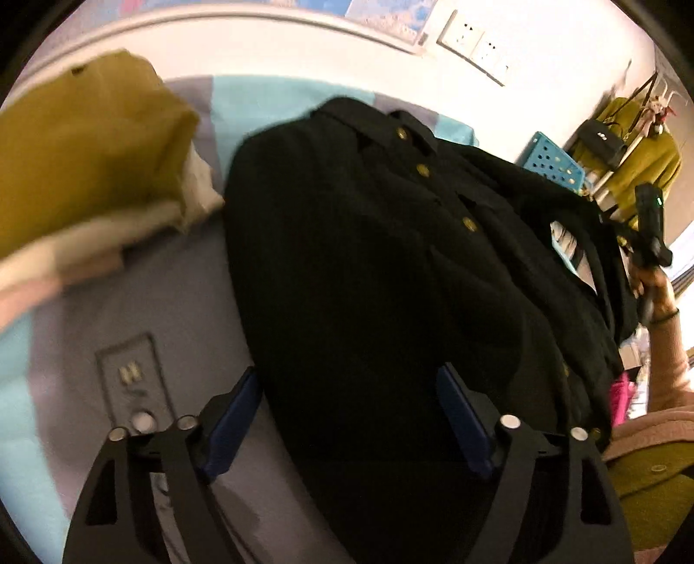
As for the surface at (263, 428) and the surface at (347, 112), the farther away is the surface at (347, 112).
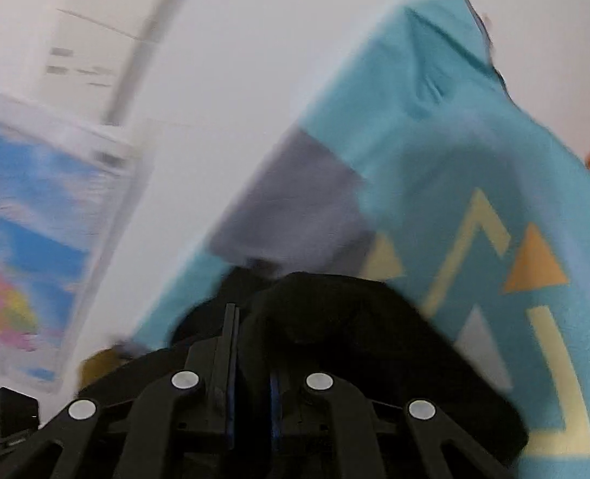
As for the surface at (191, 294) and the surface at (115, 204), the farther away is the surface at (191, 294).
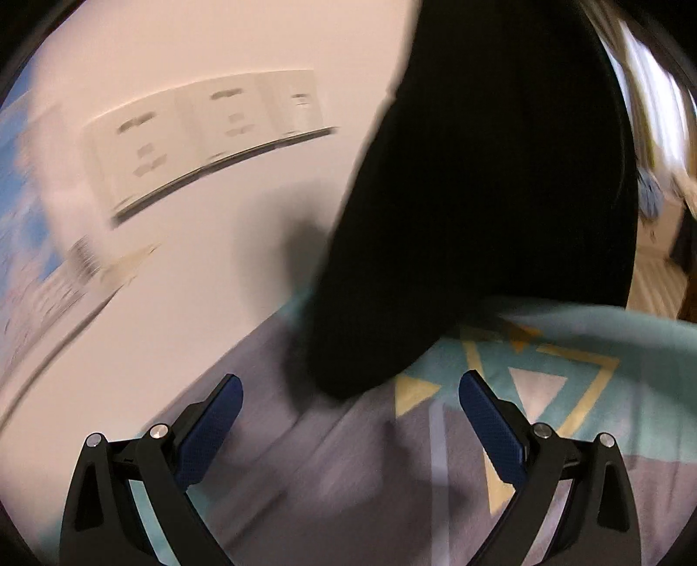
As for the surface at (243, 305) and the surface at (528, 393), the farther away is the surface at (243, 305).
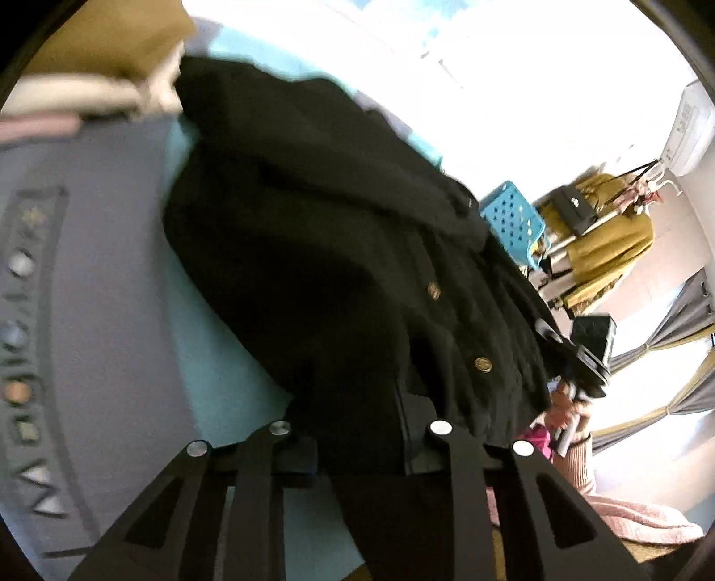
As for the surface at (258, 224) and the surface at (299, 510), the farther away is the surface at (258, 224).
